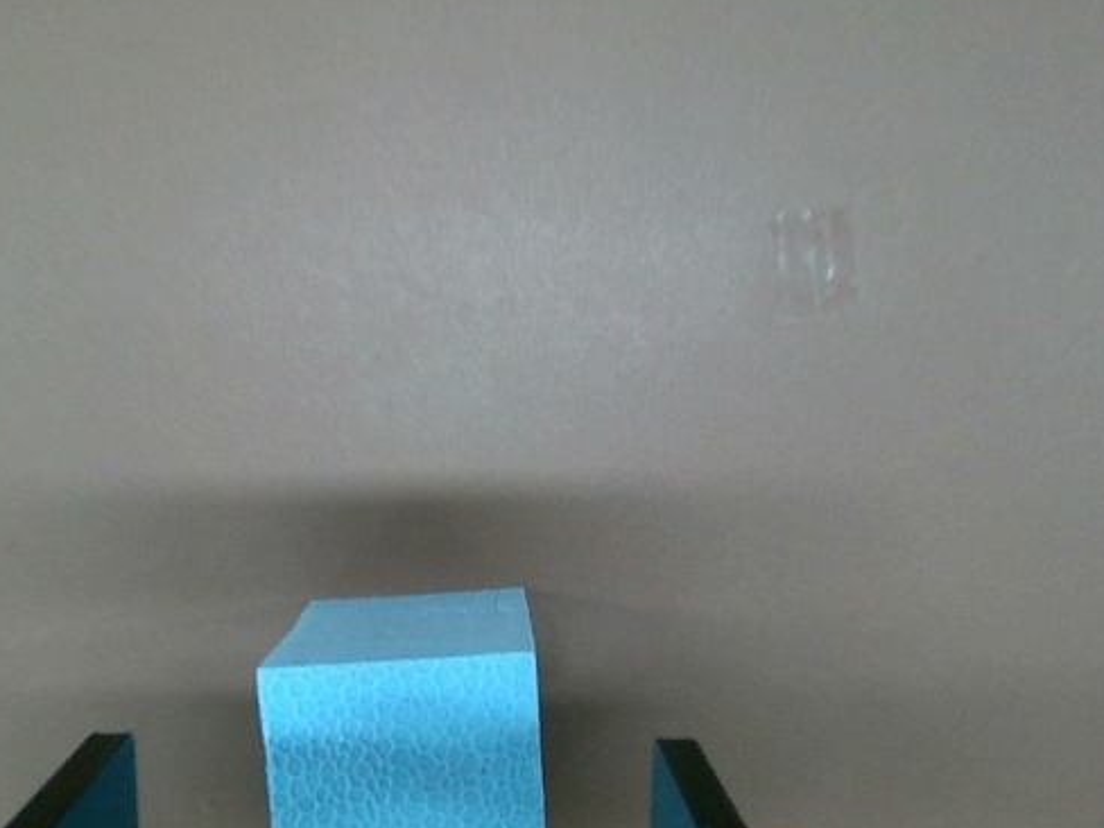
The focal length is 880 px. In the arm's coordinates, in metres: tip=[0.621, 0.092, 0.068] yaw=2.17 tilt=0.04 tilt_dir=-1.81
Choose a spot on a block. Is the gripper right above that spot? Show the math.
Block: at (403, 788)
Going straight down, the gripper lands at: (408, 707)
Gap right in the image ≈ -0.002 m
Gap up in the image ≈ -0.018 m
Image right, in the arm's axes = (cos(yaw), sin(yaw)) = (cos(2.17), sin(2.17)) = (-0.564, 0.826)
Image up, in the arm's axes = (-sin(yaw), cos(yaw)) = (-0.826, -0.564)
Move = gap right × image right + gap up × image up = -0.002 × (-0.564, 0.826) + (-0.018) × (-0.826, -0.564) = (0.016, 0.008) m
New position = tip + move = (0.621, 0.092) + (0.016, 0.008) = (0.637, 0.100) m
Distance to move = √(0.016² + 0.008²) = 0.018 m
Lined up (within 0.02 m)? 0.018 < 0.02, so yes
